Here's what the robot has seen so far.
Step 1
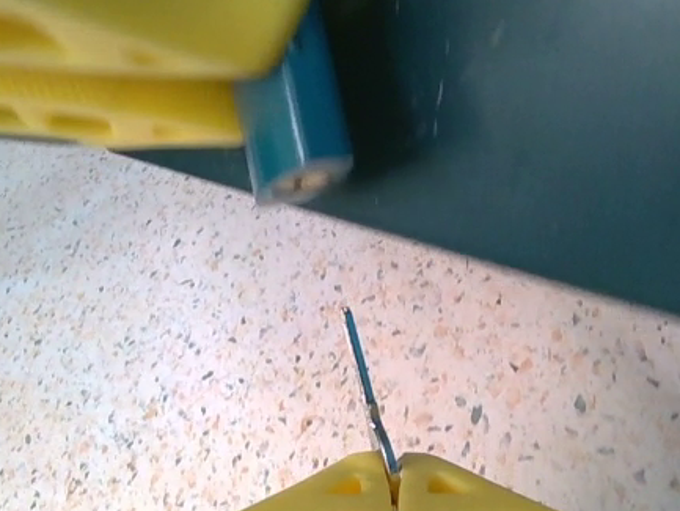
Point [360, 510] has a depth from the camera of 7.3 centimeters.
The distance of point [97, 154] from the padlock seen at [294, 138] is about 30.1 centimeters.
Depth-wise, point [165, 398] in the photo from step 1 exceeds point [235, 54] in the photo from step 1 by 14.6 centimeters.
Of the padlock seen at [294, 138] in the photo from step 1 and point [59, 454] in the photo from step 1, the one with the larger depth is point [59, 454] in the photo from step 1.
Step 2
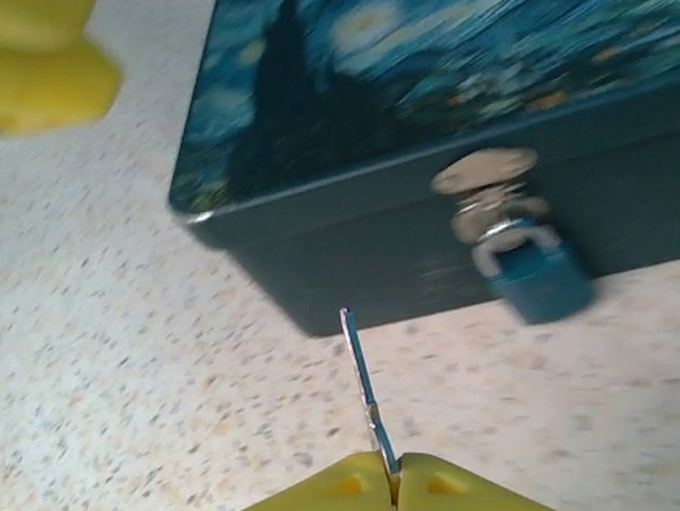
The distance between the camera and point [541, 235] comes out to 16.2 centimeters.
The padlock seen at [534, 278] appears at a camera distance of 16.6 centimeters.
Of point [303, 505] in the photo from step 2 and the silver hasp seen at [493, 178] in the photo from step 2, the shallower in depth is point [303, 505] in the photo from step 2.
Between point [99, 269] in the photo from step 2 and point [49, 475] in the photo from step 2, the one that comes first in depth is point [49, 475] in the photo from step 2.
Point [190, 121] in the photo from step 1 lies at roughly 8.4 centimeters from the camera.
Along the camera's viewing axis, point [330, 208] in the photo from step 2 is 16.3 centimeters out.
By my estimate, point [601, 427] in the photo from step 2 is 16.3 centimeters from the camera.
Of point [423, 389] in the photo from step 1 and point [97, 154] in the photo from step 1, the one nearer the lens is point [423, 389] in the photo from step 1.
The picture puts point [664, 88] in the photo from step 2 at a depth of 12.7 centimeters.
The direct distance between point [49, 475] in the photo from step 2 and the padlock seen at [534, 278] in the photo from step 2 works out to 19.3 centimeters.
